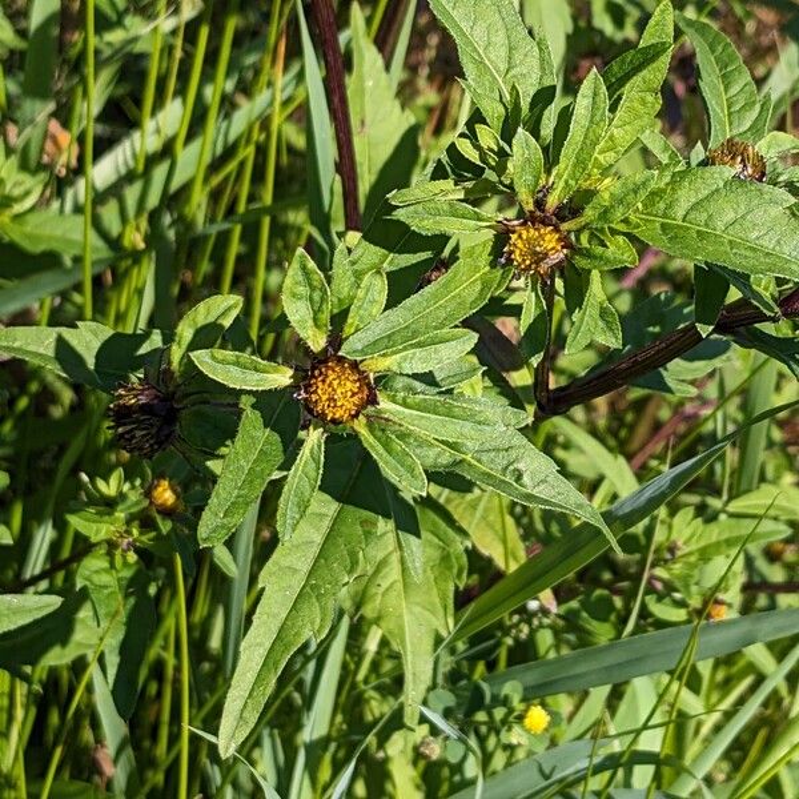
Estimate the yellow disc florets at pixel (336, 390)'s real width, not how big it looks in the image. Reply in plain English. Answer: That'd be about 1.5 centimetres.
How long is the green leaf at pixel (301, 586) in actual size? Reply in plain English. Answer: Around 6.9 centimetres long.
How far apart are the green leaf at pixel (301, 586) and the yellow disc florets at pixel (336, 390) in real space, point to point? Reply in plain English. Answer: Around 4.3 centimetres, point to point.
